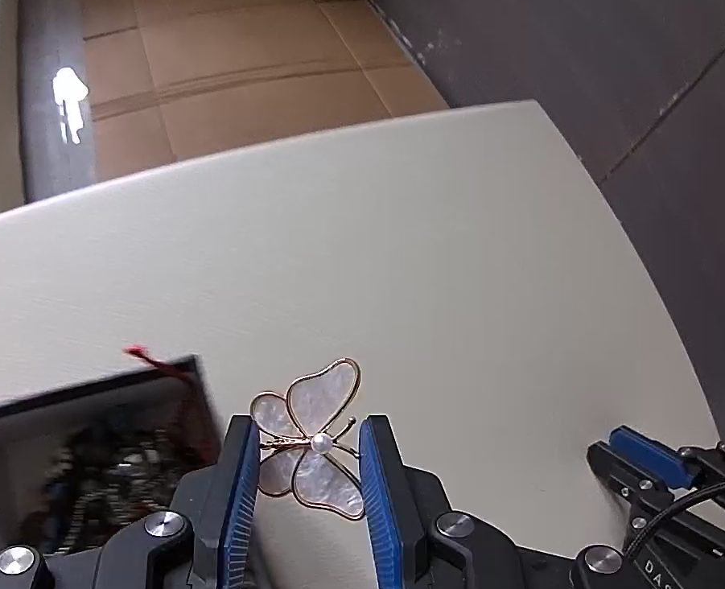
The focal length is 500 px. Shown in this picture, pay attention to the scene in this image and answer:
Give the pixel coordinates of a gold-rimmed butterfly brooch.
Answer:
[312,441]

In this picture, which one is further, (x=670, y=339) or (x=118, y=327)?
(x=670, y=339)

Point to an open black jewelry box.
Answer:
(109, 467)

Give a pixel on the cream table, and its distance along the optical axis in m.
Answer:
(383, 226), 0.266 m

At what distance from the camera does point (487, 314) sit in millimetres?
260

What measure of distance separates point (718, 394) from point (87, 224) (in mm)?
771

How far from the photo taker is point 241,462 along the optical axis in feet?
0.311

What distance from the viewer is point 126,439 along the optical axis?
6.76 inches

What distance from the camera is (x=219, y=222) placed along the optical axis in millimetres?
243

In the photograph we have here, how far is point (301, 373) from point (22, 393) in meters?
0.131

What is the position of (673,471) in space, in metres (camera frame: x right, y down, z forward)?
(0.163, 0.089, 0.208)

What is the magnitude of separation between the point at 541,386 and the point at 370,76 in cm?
85.4

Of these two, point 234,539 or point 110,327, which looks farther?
point 110,327

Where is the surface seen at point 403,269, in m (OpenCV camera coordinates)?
(0.022, -0.013, 0.258)

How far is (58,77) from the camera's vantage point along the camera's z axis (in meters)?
0.777

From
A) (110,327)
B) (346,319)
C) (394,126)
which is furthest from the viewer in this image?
(394,126)

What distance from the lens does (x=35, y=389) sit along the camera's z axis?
0.185 metres

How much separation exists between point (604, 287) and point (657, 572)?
0.181 metres

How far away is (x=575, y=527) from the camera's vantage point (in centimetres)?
22.3

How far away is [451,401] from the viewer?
0.774 feet
